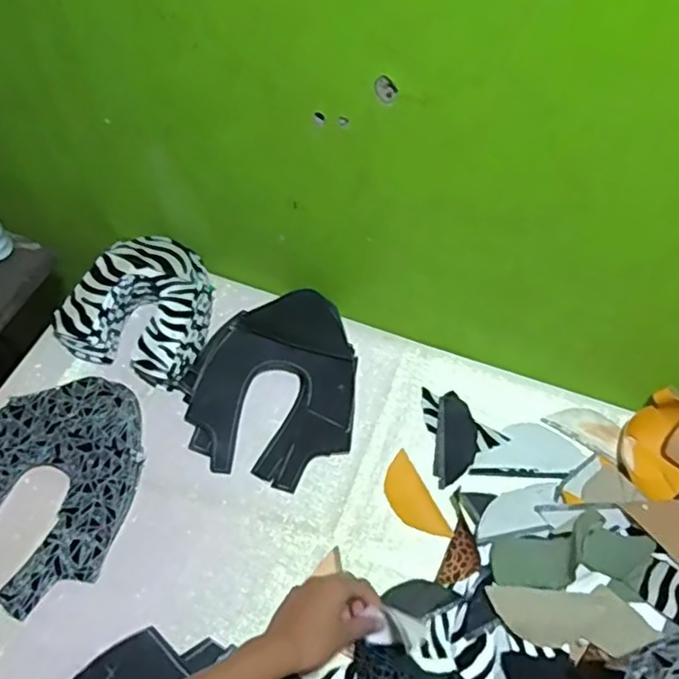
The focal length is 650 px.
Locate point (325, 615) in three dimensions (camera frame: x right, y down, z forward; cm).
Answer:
(-1.2, 23.4, 55.0)

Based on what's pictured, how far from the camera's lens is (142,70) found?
0.649 m

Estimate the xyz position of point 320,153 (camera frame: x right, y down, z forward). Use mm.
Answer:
(-18, -180, 627)

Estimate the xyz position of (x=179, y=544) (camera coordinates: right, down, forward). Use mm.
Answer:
(-163, 210, 665)

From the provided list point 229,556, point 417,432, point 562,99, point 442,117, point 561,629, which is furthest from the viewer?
point 417,432

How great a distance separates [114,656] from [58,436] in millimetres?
230

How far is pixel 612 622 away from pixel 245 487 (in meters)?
0.378

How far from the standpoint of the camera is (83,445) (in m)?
0.689

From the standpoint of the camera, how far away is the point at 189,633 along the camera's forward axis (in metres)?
0.620

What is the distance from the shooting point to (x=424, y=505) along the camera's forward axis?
27.43 inches

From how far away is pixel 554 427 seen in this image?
0.745 metres

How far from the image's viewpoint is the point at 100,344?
754mm

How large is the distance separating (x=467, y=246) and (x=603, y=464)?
0.917 ft

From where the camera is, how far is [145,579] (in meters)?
0.642

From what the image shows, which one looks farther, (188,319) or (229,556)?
(188,319)

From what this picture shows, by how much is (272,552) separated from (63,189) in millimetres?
532

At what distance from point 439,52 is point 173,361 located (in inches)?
17.17

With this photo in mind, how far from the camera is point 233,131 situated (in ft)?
2.145

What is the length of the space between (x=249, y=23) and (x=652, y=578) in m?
0.615

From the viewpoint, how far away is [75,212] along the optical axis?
85.9 centimetres

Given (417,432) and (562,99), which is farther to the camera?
(417,432)

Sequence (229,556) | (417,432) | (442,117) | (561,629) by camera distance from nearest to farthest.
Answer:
(442,117) → (561,629) → (229,556) → (417,432)
